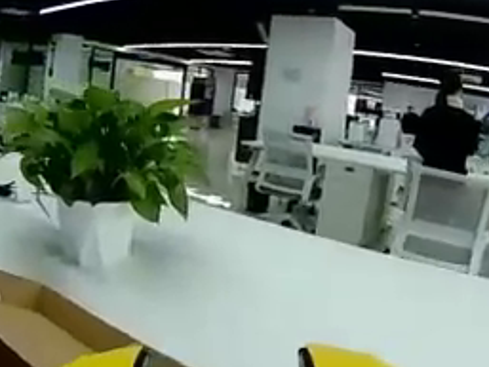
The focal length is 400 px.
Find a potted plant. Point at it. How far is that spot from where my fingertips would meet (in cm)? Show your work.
Where the fingertips would meet: at (256, 336), depth: about 12.8 cm
Potted plant: at (113, 156), depth: about 65.5 cm
Forward = object depth - fingertip depth = 65.5 - 12.8 = 52.7 cm
Right of the fingertips: about -19.6 cm
Down from the fingertips: about -8.2 cm
Distance = sqrt(forward^2 + right^2 + down^2) = sqrt(52.7^2 + (-19.6)^2 + (-8.2)^2) = 56.8 cm
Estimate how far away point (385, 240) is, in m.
3.465
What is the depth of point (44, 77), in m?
5.739
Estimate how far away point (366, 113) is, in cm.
585.5
